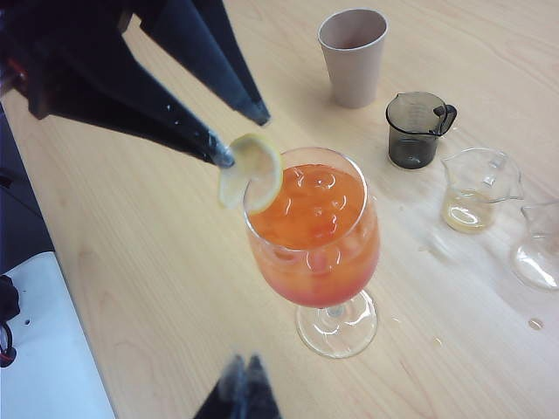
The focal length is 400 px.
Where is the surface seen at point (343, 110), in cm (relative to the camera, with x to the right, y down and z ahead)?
(7.5, -12.5, 50.7)

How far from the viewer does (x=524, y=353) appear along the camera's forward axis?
32.5cm

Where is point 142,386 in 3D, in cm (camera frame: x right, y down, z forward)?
(-13.1, 16.5, 36.9)

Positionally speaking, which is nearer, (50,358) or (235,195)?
(235,195)

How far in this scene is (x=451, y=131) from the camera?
1.503 ft

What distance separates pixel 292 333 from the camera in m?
0.369

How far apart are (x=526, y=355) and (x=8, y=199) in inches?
51.07

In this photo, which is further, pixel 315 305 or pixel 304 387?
pixel 304 387

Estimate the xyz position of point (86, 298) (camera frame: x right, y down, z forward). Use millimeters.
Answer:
(-213, 98, 431)

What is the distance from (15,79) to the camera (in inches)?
5.67

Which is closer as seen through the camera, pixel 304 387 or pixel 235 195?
pixel 235 195

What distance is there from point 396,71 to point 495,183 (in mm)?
206

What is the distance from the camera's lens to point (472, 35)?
53.5 cm

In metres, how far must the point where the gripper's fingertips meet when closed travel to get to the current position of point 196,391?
0.300

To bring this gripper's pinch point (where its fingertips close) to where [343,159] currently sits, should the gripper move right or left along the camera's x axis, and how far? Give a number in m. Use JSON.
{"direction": "right", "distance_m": 0.041}

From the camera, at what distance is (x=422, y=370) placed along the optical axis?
33.3cm

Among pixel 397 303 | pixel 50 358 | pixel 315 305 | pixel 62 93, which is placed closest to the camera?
pixel 62 93

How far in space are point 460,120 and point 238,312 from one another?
33.1cm

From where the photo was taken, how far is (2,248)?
1079 millimetres

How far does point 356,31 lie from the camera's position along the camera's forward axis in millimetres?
471

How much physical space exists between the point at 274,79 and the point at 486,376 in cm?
43.6

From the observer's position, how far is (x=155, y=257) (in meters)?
0.441

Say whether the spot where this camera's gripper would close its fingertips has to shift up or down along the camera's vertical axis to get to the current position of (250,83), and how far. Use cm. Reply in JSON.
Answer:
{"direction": "up", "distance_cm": 9.6}

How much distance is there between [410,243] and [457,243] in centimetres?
4.3

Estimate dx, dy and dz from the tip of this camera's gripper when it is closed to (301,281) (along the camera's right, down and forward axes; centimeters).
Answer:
(1.8, 0.1, 10.8)

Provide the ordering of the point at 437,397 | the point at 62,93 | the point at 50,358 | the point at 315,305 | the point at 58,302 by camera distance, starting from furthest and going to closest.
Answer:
the point at 58,302 → the point at 50,358 → the point at 437,397 → the point at 315,305 → the point at 62,93

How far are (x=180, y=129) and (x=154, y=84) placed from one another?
20 millimetres
